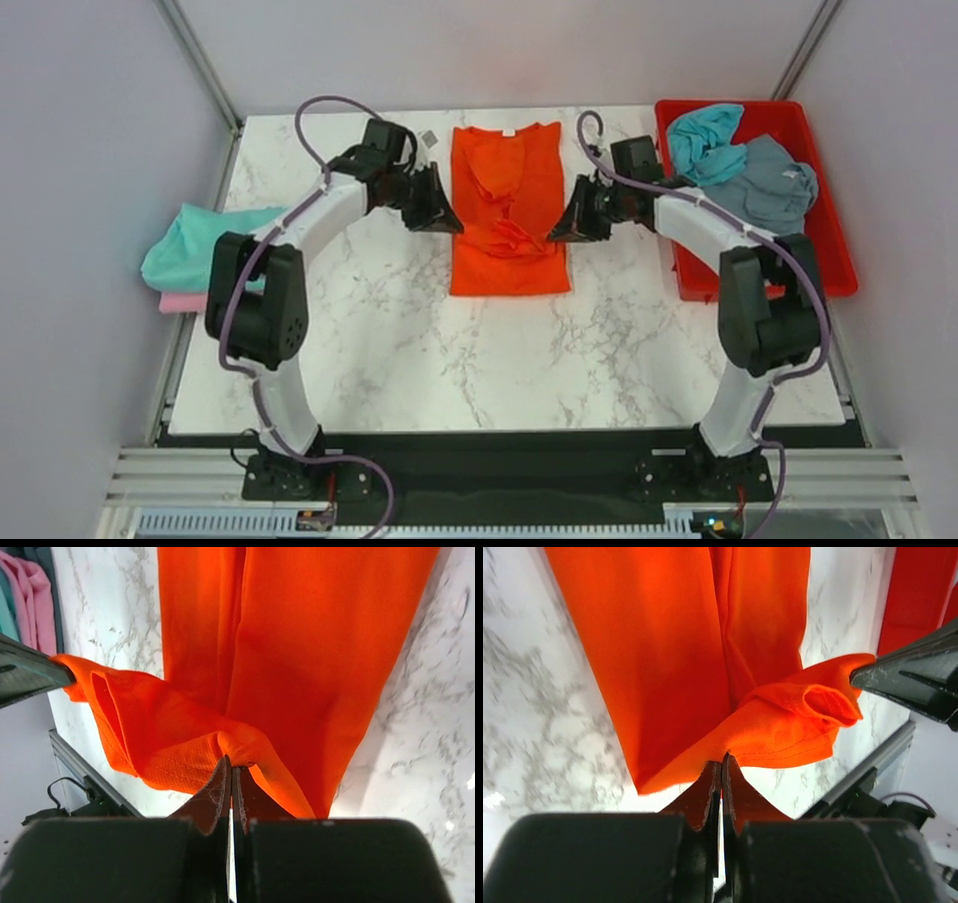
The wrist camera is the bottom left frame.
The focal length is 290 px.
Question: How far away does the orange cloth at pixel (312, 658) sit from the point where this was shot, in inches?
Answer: Approximately 7.3 inches.

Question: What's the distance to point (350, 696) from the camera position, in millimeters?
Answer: Approximately 177 millimeters.

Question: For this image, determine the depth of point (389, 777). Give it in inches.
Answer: Approximately 7.5 inches.

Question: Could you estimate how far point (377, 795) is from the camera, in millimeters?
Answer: Approximately 200 millimeters.

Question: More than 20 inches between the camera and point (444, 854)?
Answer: Nope.

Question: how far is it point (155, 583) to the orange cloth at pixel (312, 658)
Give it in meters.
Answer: Approximately 0.190 meters.

